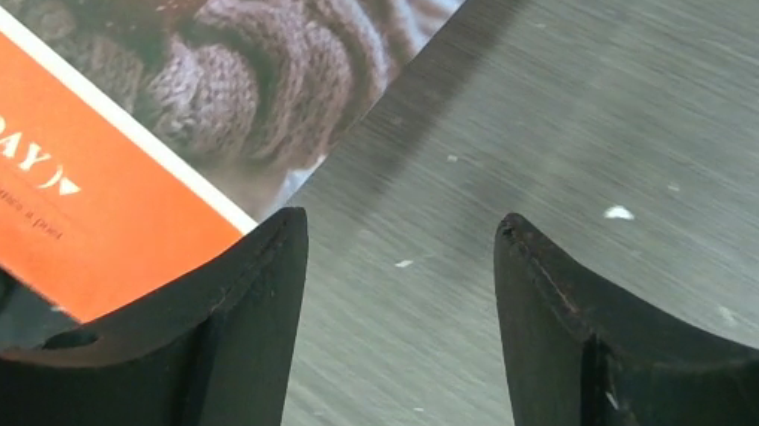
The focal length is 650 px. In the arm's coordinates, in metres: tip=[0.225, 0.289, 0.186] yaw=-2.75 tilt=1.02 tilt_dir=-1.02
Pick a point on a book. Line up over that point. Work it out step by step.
Book: at (94, 72)
Where the gripper would land: (486, 225)
Offset right in the picture: about -0.103 m
Offset up in the picture: about 0.047 m
Picture right, in the arm's axes = (cos(yaw), sin(yaw)) = (cos(-2.75), sin(-2.75)) = (-0.924, -0.382)
Picture up, in the arm's axes = (-sin(yaw), cos(yaw)) = (0.382, -0.924)
Move = offset right * picture right + offset up * picture up = -0.103 * (-0.924, -0.382) + 0.047 * (0.382, -0.924) = (0.113, -0.004) m
Goal = tip + move = (0.225, 0.289) + (0.113, -0.004) = (0.338, 0.285) m
Distance to move = sqrt(0.113^2 + (-0.004)^2) = 0.113 m
Lined up to begin with (within 0.02 m)? 0.113 >= 0.02, so no
